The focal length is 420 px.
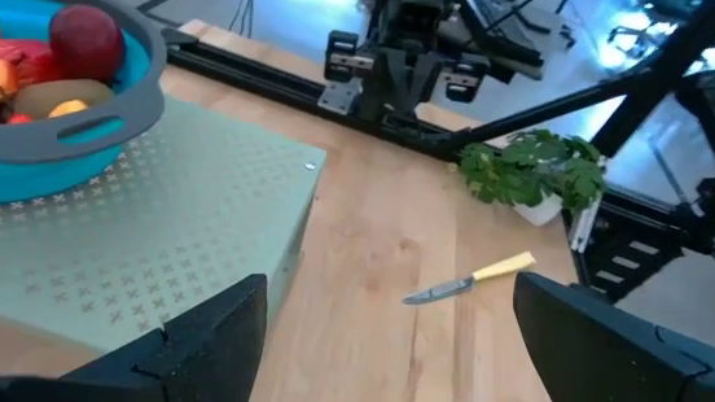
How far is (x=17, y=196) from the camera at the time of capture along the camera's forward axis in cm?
24.3

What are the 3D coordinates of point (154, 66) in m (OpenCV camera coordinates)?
(-0.128, -0.084, 0.263)

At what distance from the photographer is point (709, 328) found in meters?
1.917

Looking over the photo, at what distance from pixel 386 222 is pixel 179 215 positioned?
327 millimetres

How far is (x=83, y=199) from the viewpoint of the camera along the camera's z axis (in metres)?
0.274

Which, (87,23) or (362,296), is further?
(362,296)

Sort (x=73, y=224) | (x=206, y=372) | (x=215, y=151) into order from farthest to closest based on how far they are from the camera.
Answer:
(x=215, y=151)
(x=73, y=224)
(x=206, y=372)

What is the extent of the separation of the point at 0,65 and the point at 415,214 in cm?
46.9

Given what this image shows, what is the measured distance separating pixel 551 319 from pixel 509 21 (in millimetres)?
1109

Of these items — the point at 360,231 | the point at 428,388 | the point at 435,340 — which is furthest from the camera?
the point at 360,231

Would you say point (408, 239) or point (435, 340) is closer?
point (435, 340)

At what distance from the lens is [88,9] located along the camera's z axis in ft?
0.923

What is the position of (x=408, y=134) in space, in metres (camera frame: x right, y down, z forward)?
(0.085, -0.111, 0.707)

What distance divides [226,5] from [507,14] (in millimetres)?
2392

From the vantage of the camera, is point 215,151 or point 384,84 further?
point 384,84

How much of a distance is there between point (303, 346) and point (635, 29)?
16.632 feet

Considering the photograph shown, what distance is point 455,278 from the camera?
530mm

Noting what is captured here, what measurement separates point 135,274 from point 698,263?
9.359 feet

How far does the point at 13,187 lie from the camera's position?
0.233 meters

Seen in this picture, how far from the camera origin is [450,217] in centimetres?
61.6

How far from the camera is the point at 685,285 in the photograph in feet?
6.874

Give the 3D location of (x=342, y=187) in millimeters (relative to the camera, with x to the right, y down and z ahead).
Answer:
(-21, -19, 595)

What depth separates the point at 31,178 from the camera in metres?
0.234
